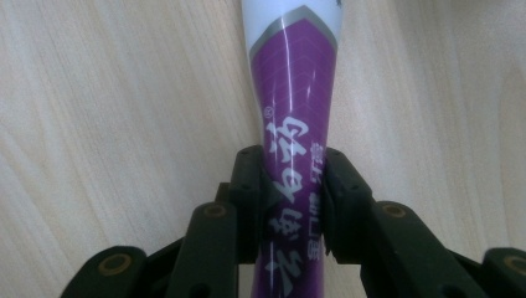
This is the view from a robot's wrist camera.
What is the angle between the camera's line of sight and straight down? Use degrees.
About 9°
